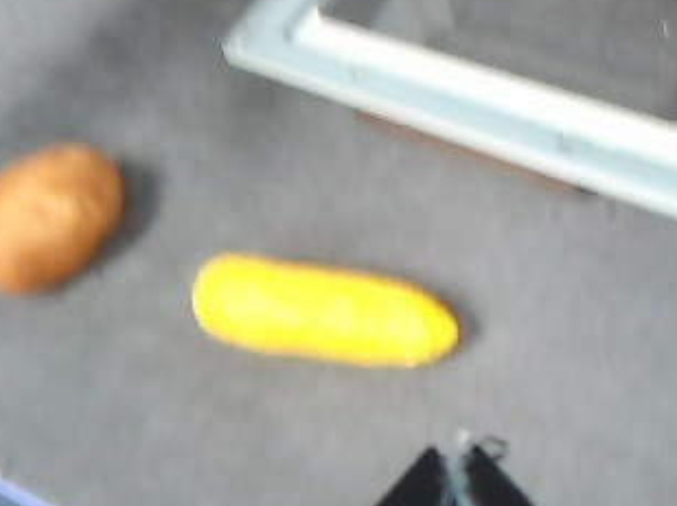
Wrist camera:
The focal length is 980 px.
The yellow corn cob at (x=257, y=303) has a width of 4.4 cm.
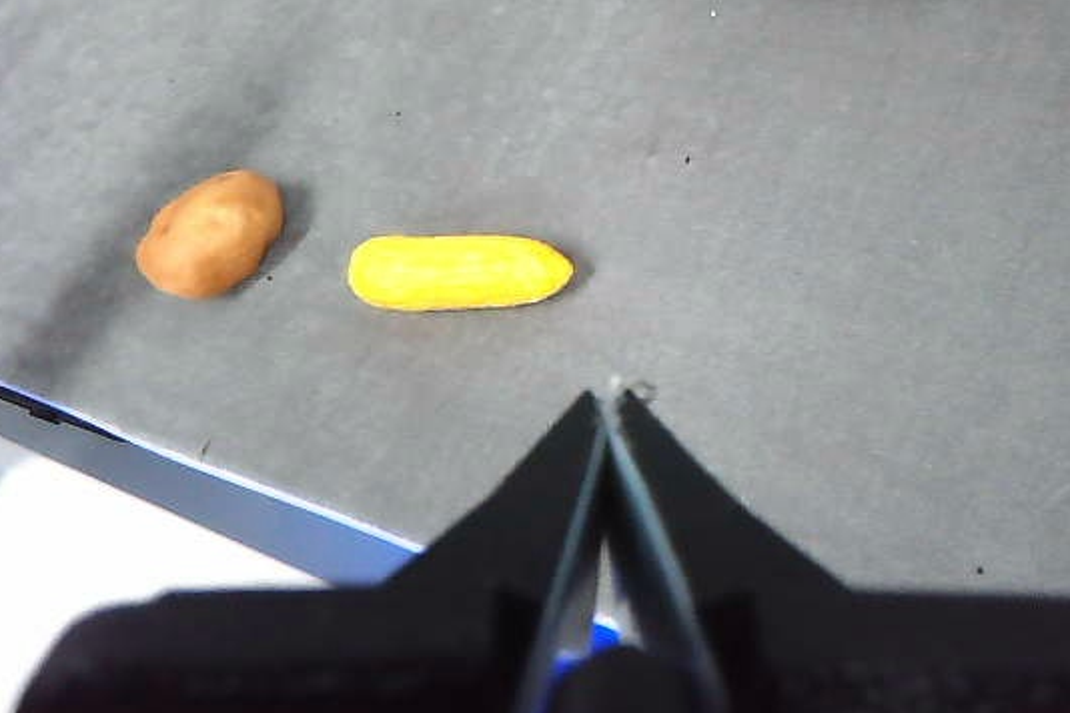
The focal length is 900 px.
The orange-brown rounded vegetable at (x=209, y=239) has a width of 6.4 cm.
